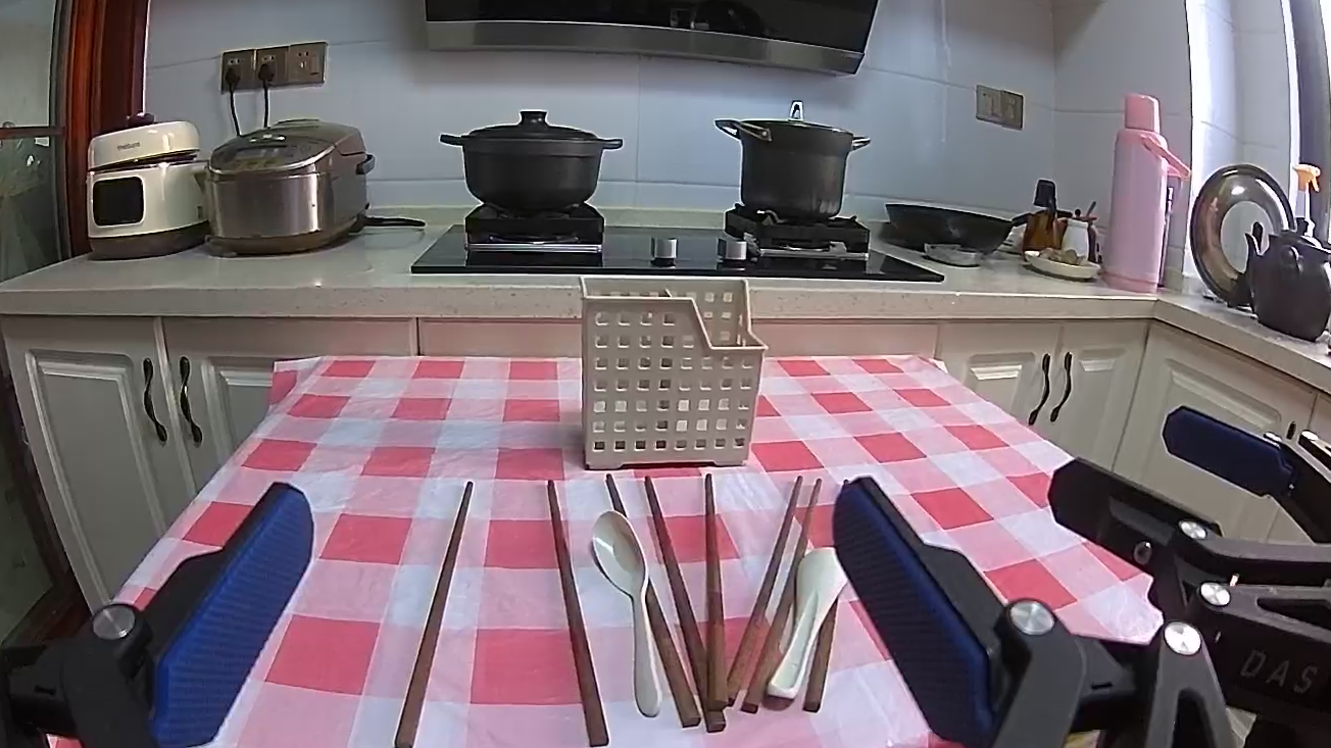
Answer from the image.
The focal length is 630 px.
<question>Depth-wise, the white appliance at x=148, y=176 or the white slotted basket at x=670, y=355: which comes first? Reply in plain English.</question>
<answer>Between the white appliance at x=148, y=176 and the white slotted basket at x=670, y=355, the one more in the foreground is the white slotted basket.</answer>
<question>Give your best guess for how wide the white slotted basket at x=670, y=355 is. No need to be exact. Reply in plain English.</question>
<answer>The white slotted basket at x=670, y=355 has a width of 14 centimeters.</answer>
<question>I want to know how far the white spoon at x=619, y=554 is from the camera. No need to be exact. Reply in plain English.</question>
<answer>From where the picture was taken, the white spoon at x=619, y=554 is about 40 centimeters away.</answer>
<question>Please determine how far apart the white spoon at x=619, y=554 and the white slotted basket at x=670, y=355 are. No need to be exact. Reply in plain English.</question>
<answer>The white spoon at x=619, y=554 and the white slotted basket at x=670, y=355 are 16 centimeters apart.</answer>
